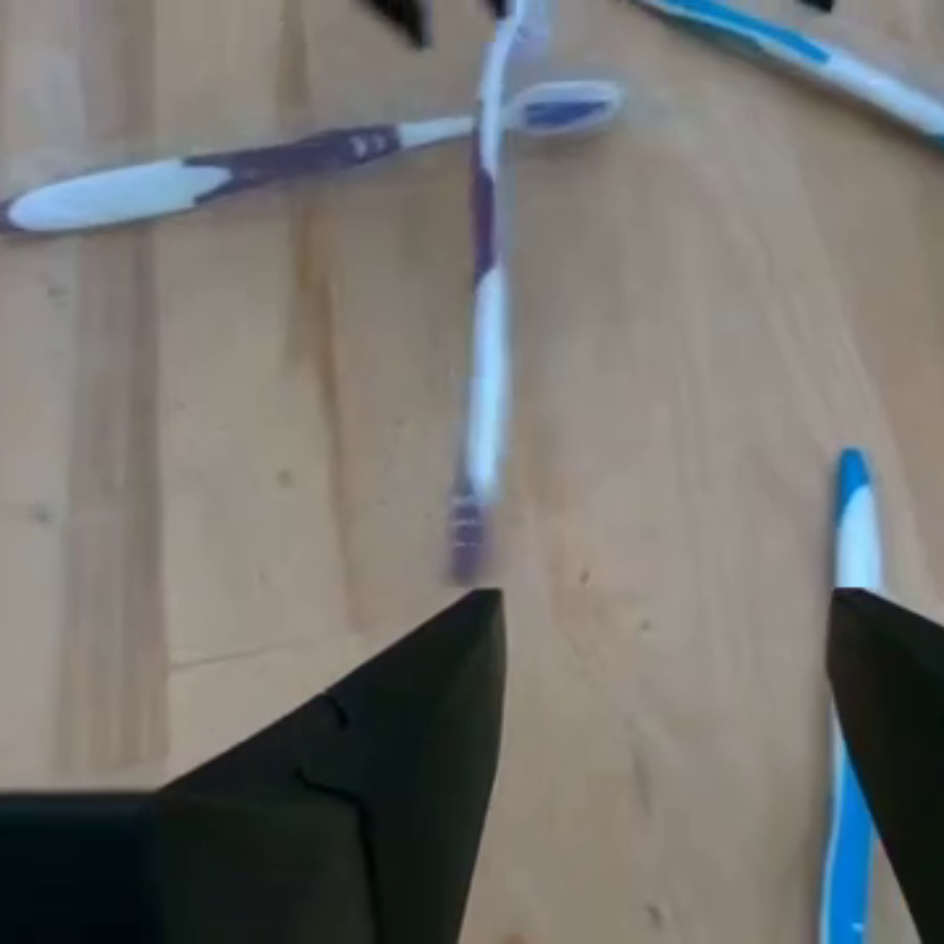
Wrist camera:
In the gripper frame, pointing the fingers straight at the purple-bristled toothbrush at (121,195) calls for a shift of 14 cm to the left and 5 cm up.
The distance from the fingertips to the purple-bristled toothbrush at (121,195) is 22 cm.
